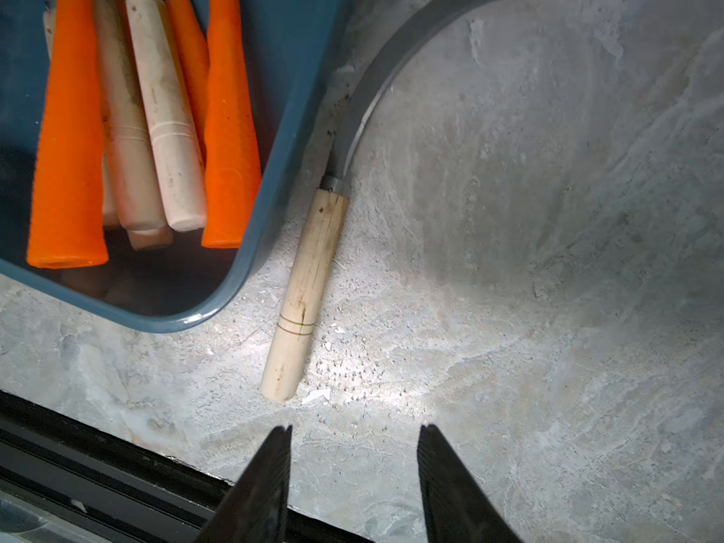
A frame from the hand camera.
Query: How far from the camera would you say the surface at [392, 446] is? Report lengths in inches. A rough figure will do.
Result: 8in
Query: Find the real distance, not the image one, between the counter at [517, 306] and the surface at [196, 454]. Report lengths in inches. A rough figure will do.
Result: 10in
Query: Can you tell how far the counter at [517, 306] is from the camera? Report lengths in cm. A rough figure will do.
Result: 20cm
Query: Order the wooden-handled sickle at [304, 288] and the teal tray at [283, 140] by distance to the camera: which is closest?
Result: The teal tray
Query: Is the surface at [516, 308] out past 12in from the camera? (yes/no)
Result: No
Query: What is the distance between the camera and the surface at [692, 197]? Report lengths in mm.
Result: 191mm
